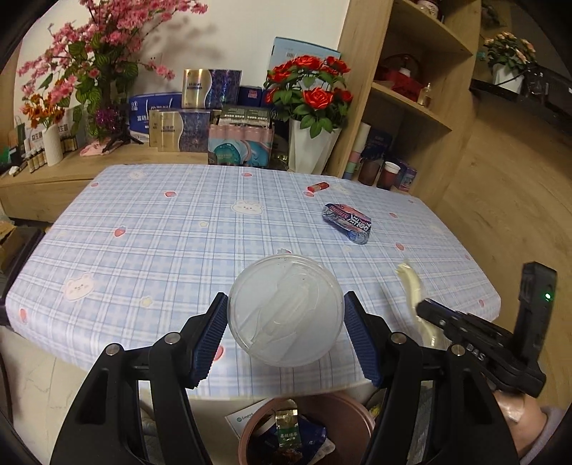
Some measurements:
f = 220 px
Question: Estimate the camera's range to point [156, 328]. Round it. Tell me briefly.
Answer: That's 23 cm.

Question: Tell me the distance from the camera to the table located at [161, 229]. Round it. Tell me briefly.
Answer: 37 cm.

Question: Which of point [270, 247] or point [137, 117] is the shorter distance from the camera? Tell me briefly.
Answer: That would be point [270, 247].

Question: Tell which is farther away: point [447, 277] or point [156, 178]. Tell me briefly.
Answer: I'd go with point [156, 178].

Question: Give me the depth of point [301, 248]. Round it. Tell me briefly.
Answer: Around 41 cm.

